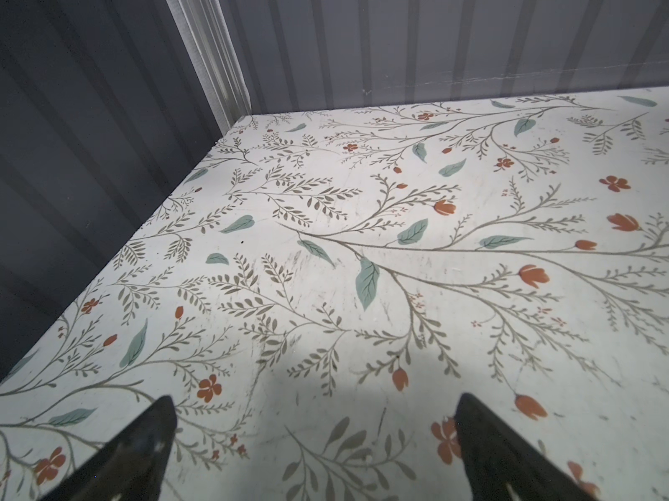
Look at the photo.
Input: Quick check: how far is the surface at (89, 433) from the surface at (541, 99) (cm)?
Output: Looks like 45.7 cm.
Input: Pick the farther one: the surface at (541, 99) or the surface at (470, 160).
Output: The surface at (541, 99) is more distant.
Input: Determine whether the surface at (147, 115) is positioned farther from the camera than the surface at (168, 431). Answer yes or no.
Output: Yes
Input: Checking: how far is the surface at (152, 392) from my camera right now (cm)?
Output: Somewhere near 16.1 cm.
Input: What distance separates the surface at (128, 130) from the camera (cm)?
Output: About 29.0 cm from the camera.
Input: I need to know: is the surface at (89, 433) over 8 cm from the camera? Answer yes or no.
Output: Yes
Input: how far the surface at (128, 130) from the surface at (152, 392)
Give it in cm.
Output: Around 26.6 cm, point to point.
